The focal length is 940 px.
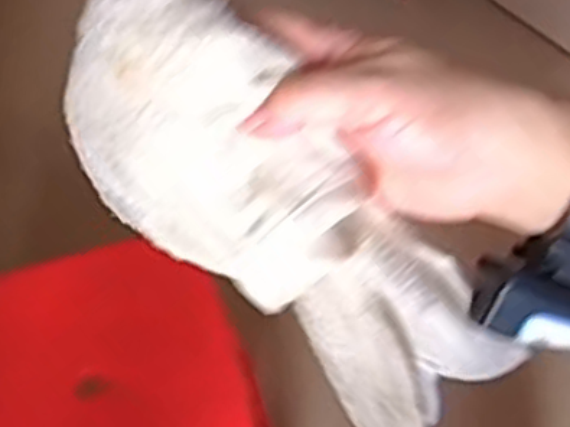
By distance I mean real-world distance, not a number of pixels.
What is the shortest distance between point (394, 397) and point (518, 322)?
121 millimetres

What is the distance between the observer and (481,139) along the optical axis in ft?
1.120

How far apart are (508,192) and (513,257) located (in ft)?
0.156

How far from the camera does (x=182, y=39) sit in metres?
0.335

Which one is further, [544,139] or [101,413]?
[101,413]

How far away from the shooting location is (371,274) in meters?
0.395

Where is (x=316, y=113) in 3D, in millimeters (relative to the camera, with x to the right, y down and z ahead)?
(12, -37, 342)

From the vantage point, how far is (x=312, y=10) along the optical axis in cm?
193.6

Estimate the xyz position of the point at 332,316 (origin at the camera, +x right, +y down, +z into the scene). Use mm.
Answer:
(23, 49, 447)

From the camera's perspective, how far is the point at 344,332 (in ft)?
1.491

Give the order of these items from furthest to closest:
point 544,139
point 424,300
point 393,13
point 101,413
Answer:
point 393,13 > point 101,413 > point 424,300 > point 544,139

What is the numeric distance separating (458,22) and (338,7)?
247mm

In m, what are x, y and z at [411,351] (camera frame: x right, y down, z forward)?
(0.064, 0.069, 0.477)

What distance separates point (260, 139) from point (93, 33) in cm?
7.3

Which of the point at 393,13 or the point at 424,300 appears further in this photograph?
the point at 393,13

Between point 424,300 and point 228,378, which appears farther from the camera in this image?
point 228,378

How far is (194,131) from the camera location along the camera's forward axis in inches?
13.67

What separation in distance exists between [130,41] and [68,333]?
61.7cm

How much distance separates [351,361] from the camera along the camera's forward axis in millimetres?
466

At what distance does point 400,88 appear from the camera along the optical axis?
0.336 metres

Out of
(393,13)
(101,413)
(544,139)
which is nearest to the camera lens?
(544,139)

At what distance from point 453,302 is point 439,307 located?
16 mm

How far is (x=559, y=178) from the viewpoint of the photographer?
34.9 centimetres
